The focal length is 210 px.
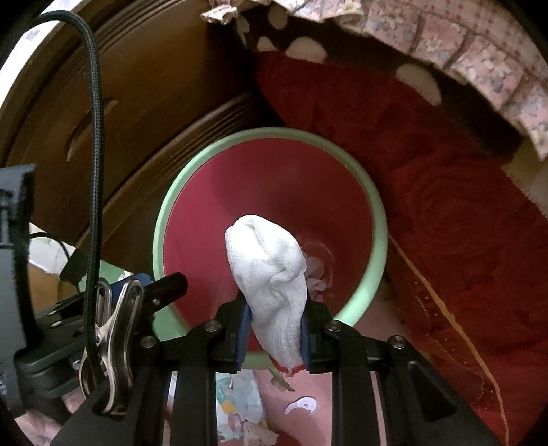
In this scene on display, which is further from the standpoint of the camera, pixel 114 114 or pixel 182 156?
pixel 182 156

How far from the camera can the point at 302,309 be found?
3.60 inches

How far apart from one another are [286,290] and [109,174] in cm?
24.5

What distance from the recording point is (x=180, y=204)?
22.1 cm

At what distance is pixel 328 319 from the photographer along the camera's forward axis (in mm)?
86

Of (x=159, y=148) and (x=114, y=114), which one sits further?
(x=159, y=148)

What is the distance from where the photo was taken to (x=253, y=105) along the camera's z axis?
0.24 metres

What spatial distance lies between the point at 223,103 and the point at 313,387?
461mm

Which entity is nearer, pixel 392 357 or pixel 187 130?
pixel 392 357

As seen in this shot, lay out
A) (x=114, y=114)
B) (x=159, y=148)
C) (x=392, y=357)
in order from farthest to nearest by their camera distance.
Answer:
(x=159, y=148)
(x=114, y=114)
(x=392, y=357)

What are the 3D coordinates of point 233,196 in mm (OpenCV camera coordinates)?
(-50, -33, 261)

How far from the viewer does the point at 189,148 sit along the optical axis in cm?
23.6

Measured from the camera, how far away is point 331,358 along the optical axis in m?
0.06

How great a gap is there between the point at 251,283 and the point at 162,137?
0.680 ft

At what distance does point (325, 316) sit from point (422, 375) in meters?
0.05

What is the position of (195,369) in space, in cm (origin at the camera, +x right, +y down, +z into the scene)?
(-2.5, 4.7, 5.3)

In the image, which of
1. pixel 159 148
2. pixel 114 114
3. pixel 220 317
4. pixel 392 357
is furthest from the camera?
pixel 159 148

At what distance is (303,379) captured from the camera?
0.999 feet

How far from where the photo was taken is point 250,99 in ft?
0.75

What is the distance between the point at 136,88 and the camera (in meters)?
0.15

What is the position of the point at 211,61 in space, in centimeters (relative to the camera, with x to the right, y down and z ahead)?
(-6.5, -17.3, 17.1)

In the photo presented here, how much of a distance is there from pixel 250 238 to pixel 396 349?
0.276ft

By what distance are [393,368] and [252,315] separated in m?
0.07
